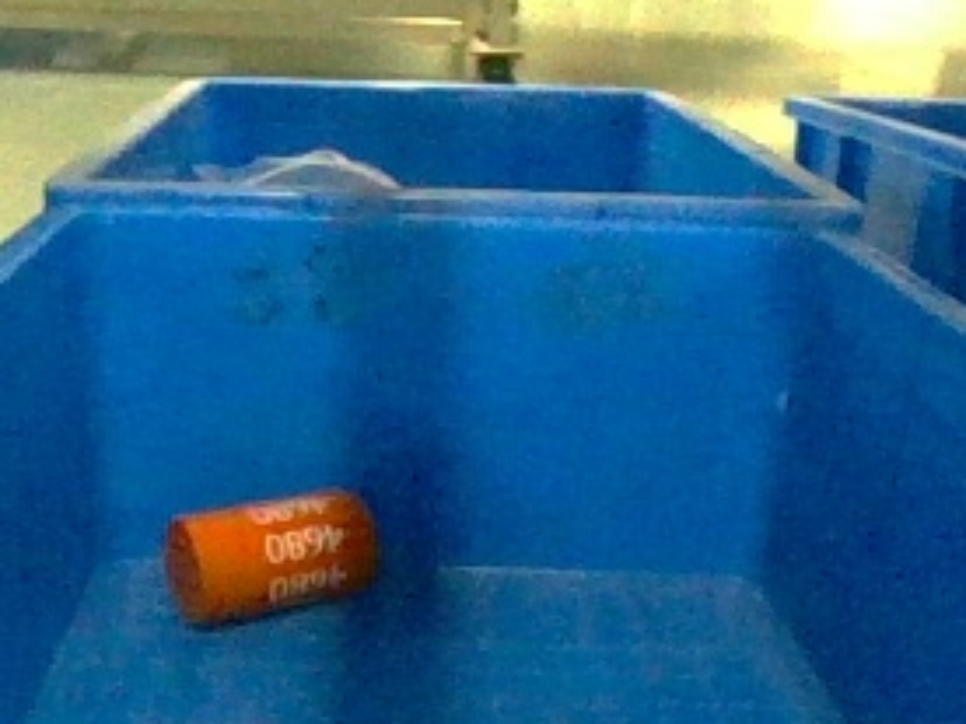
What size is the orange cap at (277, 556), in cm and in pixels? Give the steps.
True span ~ 8.5 cm
Edge pixels: (171, 574), (375, 540)
Span in the image = sqrt((375 - 171)**2 + (574 - 540)**2) = 207 px
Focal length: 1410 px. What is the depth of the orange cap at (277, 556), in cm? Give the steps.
Depth = focal length * true span / span in the image = 1410 * 8.5 / 207 = 57.9 cm
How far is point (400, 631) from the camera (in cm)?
57.4
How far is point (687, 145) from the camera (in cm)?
88.4
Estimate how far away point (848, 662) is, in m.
0.51
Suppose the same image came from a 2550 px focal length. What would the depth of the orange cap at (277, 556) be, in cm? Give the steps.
Depth = focal length * true span / span in the image = 2550 * 8.5 / 207 = 104.7 cm
